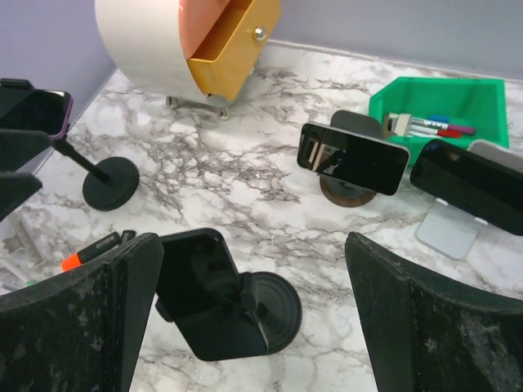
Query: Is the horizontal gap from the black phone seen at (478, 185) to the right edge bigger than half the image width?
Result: No
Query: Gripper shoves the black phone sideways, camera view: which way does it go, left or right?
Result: Right
